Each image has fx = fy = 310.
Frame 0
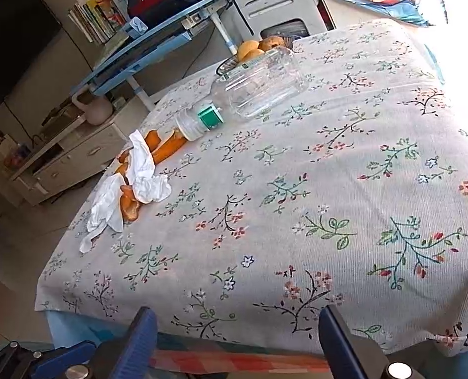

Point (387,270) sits 13.8 cm from the camera.
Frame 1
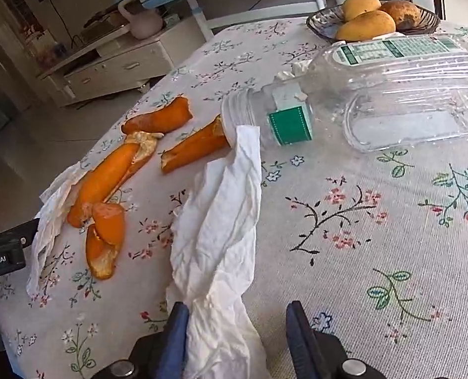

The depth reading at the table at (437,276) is 10.6 cm.
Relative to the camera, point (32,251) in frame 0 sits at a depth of 179.9 cm.
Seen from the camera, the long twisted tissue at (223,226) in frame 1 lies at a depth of 13.6 cm.
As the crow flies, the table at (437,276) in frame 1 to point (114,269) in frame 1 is 17.8 cm.
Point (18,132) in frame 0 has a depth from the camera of 232.4 cm.
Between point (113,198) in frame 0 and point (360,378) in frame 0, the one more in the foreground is point (360,378) in frame 0.
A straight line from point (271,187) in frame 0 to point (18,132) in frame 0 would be 297.6 cm long.
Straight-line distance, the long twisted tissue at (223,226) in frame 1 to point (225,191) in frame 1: 1.7 cm.
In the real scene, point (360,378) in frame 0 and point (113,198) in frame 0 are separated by 35.5 cm, point to point.
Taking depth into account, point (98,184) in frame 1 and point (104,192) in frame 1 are 0.8 cm apart.
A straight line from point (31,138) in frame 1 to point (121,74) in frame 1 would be 141.6 cm long.
